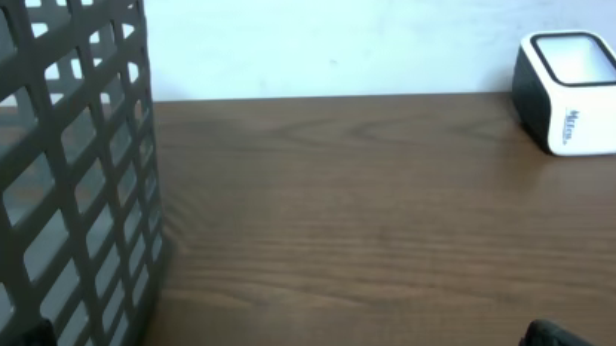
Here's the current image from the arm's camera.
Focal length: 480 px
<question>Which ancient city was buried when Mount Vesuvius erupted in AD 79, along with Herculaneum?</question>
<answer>Pompeii</answer>
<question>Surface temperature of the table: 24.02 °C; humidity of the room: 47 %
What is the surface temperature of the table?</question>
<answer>24.02 °C</answer>
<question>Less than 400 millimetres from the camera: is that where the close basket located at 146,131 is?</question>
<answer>Yes.</answer>
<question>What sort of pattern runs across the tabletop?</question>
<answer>It has a streaky wood-grain pattern.</answer>
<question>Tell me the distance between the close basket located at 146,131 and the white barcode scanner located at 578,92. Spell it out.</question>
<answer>Three hundred ninety-four millimetres.</answer>
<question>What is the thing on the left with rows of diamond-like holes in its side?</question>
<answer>A plastic basket</answer>
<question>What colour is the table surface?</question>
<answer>The table surface is brown.</answer>
